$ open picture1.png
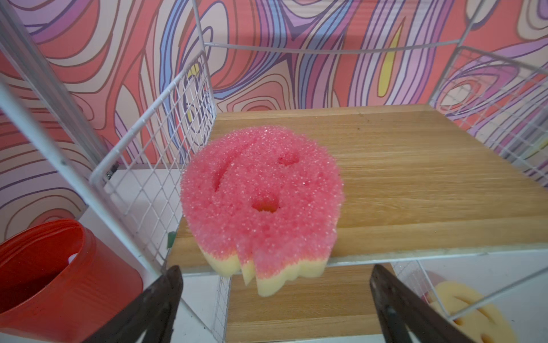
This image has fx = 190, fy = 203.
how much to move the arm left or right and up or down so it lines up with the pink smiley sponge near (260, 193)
left by 0.7 centimeters; up by 2.8 centimeters
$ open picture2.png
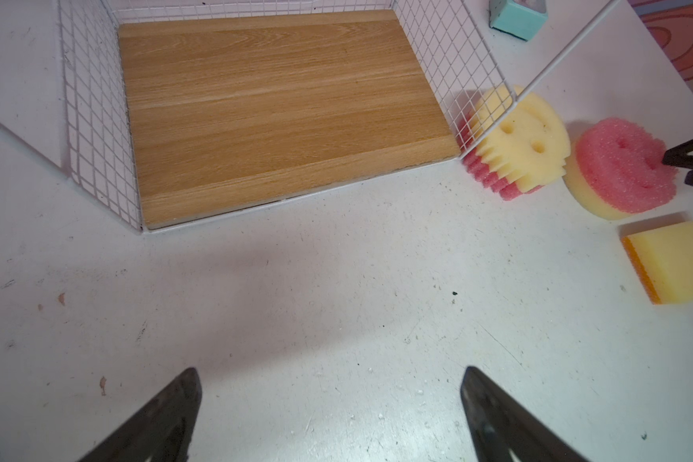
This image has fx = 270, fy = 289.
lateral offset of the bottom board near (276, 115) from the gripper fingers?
left by 4.6 centimeters
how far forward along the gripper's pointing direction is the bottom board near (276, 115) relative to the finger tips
approx. 20.2 centimeters
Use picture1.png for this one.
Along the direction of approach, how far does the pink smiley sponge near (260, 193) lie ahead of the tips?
approx. 3.0 centimeters
